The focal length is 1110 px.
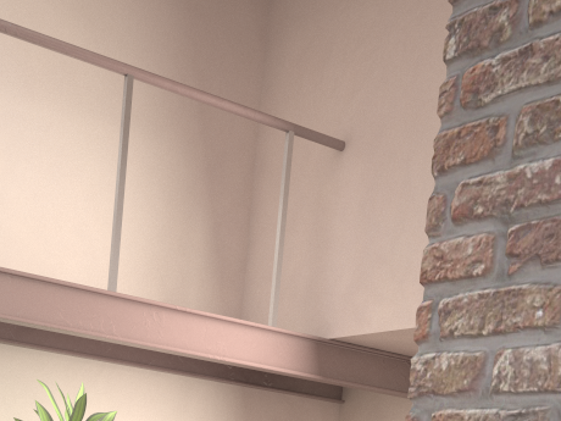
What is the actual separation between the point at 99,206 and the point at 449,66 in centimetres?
443

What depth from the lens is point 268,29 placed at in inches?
267

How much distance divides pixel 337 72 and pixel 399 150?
74cm

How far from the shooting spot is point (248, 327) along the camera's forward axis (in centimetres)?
544

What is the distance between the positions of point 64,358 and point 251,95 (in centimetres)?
190

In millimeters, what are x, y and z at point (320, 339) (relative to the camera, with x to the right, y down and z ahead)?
(198, 612, 5639)

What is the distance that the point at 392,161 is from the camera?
5.60 metres

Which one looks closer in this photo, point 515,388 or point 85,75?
point 515,388

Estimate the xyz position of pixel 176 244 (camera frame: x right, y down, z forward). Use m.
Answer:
(-0.56, 0.18, 6.22)

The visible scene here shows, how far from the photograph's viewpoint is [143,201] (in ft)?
20.2

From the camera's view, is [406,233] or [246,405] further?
[246,405]

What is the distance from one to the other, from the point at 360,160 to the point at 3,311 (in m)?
1.98

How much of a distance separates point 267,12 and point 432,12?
4.69ft

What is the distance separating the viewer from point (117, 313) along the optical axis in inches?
199

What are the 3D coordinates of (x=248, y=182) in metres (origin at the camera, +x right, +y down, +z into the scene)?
(-0.18, -0.14, 6.56)

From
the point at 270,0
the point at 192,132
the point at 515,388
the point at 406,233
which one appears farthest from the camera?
the point at 270,0

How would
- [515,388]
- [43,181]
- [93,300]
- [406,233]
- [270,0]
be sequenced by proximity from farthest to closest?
[270,0] > [43,181] > [406,233] > [93,300] > [515,388]

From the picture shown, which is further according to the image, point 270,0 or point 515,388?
point 270,0

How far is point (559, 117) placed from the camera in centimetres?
151

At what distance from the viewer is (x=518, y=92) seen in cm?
159

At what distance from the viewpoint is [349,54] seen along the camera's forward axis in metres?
6.09

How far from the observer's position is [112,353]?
18.9ft

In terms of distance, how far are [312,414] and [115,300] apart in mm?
1833
